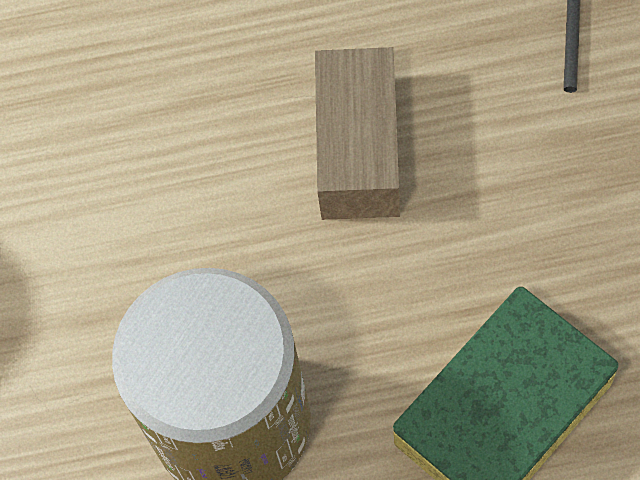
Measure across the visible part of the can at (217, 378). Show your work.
True size: about 7.2 cm
Endpoints: (123, 400), (298, 360)
Size in the image = sqrt((298 - 123)^2 + (400 - 360)^2) = 180 px
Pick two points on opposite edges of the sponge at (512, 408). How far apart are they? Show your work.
True size: about 6.1 cm
Endpoints: (453, 357), (556, 447)
Size in the image = sqrt((556 - 453)^2 + (447 - 357)^2) = 137 px
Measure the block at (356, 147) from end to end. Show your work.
True size: about 8.2 cm
Endpoints: (352, 49), (359, 217)
Size in the image = sqrt((359 - 352)^2 + (217 - 49)^2) = 168 px
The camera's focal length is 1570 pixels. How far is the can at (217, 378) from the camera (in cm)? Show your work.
Distance = focal length * true size / size in the image = 1570 * 7.2 / 180 = 62.8 cm
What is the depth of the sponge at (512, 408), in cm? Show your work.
Distance = focal length * true size / size in the image = 1570 * 6.1 / 137 = 69.9 cm
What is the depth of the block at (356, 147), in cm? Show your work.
Distance = focal length * true size / size in the image = 1570 * 8.2 / 168 = 76.6 cm
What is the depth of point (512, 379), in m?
0.701
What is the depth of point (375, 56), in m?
0.762
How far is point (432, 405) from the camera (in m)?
0.699
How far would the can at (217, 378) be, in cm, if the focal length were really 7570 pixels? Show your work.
Distance = focal length * true size / size in the image = 7570 * 7.2 / 180 = 302.8 cm
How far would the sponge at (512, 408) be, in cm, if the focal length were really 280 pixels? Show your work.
Distance = focal length * true size / size in the image = 280 * 6.1 / 137 = 12.5 cm
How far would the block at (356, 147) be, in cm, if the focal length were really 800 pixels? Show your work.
Distance = focal length * true size / size in the image = 800 * 8.2 / 168 = 39.0 cm
